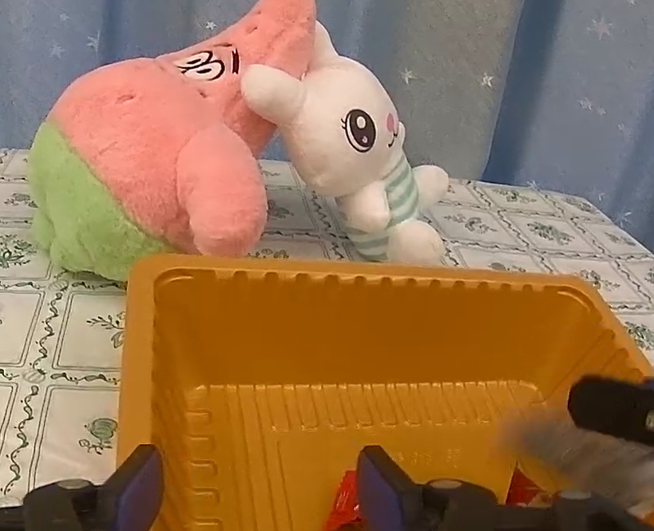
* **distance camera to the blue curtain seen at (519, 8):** 57 cm
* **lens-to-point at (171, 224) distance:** 33 cm
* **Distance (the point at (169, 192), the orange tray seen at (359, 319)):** 13 cm
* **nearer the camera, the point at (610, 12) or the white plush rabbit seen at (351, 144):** The white plush rabbit seen at (351, 144)
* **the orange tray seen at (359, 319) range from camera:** 32 cm
